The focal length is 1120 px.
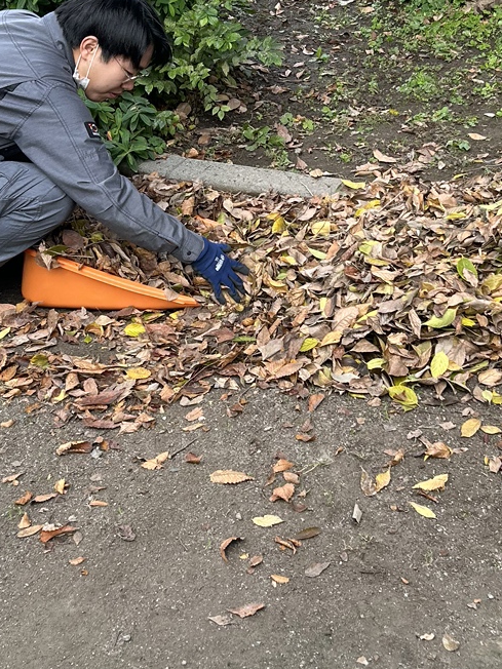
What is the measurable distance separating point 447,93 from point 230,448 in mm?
2718

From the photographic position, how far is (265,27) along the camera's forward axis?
20.5ft

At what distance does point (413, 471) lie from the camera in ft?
9.78

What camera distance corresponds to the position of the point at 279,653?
2474 mm

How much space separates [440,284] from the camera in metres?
3.50

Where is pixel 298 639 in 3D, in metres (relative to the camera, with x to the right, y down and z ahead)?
(0.11, 0.67, 2.50)

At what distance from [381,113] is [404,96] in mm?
207

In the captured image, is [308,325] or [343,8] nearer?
[308,325]

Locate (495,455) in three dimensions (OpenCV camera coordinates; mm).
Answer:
(657, 322, 2995)

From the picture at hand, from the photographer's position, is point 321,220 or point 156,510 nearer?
point 156,510

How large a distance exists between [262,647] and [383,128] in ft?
10.0

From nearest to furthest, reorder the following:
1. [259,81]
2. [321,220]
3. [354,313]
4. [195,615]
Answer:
[195,615]
[354,313]
[321,220]
[259,81]

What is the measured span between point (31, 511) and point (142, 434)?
0.41 meters

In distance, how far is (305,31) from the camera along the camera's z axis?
614 cm

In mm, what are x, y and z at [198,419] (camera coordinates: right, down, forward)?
(-150, 243, 3301)

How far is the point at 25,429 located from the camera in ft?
11.1

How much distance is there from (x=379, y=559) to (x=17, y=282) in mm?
1974

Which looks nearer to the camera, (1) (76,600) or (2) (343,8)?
(1) (76,600)

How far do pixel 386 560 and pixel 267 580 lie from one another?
287 millimetres

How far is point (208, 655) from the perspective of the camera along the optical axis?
2489 millimetres

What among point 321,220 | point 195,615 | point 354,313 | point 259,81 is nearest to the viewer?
point 195,615

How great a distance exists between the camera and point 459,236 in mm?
3710

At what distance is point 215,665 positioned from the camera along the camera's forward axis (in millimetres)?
2460
